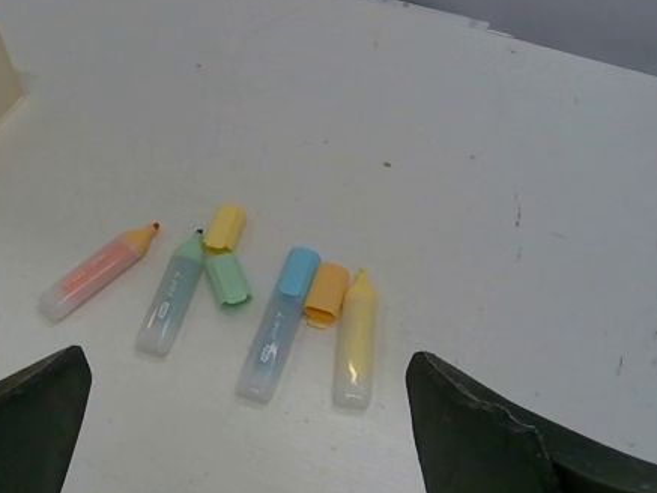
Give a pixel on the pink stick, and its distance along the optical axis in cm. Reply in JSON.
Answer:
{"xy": [98, 272], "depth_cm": 40.0}

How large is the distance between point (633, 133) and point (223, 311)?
0.394 m

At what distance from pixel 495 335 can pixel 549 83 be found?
28.4 cm

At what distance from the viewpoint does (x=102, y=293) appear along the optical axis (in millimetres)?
404

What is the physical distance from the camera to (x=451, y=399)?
11.6 centimetres

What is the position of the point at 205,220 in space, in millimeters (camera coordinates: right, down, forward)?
(-95, -20, 451)

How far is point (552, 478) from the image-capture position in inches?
2.99

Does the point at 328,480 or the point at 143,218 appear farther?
the point at 143,218

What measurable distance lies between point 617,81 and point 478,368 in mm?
348

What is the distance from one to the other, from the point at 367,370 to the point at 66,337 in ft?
0.666

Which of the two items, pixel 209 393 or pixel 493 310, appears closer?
pixel 209 393

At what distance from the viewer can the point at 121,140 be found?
49.5 centimetres

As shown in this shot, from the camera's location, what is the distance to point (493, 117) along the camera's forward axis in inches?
21.49

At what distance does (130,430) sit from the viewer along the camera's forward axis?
1.140ft

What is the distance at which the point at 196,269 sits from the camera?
0.412m

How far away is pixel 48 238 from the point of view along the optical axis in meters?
0.428

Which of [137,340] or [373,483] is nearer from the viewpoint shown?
[373,483]

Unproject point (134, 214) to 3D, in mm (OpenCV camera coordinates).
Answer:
(-151, -25, 449)
